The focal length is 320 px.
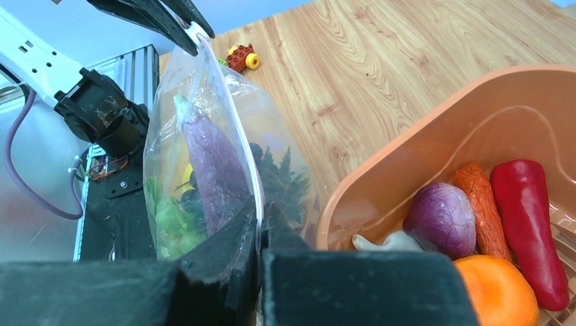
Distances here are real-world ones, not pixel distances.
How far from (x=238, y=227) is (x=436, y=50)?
0.56 m

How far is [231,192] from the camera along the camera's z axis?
0.599 ft

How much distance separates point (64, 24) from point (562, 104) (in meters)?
0.83

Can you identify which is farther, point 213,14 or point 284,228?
point 213,14

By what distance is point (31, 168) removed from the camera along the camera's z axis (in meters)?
0.58

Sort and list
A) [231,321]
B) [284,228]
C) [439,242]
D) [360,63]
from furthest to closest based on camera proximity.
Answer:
1. [360,63]
2. [439,242]
3. [284,228]
4. [231,321]

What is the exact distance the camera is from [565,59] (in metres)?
0.48

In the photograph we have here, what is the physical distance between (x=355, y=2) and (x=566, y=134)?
19.51 inches

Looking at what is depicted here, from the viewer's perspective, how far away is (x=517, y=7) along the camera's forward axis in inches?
22.25

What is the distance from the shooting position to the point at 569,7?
1.777 ft

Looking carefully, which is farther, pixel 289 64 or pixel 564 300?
pixel 289 64

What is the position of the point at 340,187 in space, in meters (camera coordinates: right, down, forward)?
(0.039, 0.019, 0.243)

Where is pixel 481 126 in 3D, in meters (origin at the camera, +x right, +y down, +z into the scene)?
(0.187, -0.035, 0.316)

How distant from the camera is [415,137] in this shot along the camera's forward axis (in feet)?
0.86

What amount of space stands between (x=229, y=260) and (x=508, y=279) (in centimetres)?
27.0

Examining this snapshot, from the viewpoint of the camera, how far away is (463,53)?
0.53 m

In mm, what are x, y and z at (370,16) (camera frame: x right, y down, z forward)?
(160, -285, 633)

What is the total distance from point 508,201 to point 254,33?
1.831 feet

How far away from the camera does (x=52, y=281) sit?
0.105 feet

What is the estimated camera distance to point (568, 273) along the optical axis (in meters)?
0.31

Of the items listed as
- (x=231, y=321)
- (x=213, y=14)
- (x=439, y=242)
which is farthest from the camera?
(x=213, y=14)

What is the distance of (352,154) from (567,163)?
9.03 inches

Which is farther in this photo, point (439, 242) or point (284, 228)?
point (439, 242)
